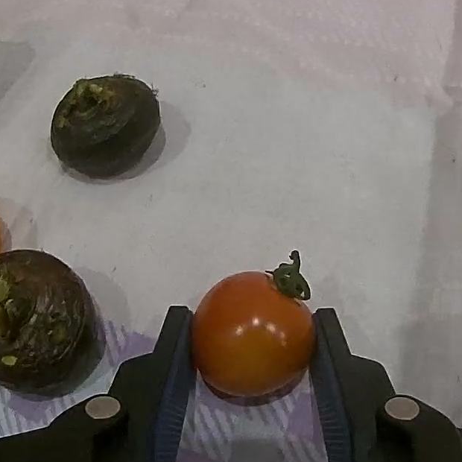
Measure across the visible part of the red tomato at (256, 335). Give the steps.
Physical size ≈ 3.0 cm
Endpoints: (233, 275), (277, 390)
Size in the image = √((277 - 233)² + (390 - 275)²) = 123 px
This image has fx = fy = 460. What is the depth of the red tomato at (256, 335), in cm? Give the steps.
Distance from the camera = focal length × physical size / size in the image = 460 × 3.0 / 123 = 11.2 cm
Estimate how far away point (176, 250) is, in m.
0.145
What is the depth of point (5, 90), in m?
0.190
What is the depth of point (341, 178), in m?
0.159
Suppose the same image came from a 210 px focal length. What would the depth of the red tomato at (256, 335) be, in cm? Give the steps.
Distance from the camera = focal length × physical size / size in the image = 210 × 3.0 / 123 = 5.1 cm
